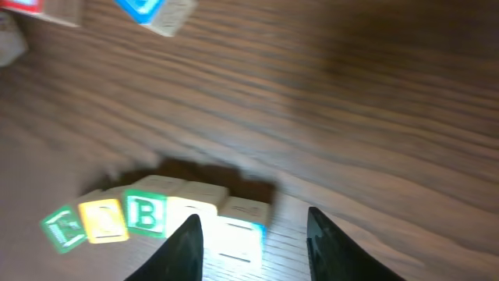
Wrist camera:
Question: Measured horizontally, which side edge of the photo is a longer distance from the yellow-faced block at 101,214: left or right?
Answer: right

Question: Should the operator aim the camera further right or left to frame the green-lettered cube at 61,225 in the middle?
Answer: left

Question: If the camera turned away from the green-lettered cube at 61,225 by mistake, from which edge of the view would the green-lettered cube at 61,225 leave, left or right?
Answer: left

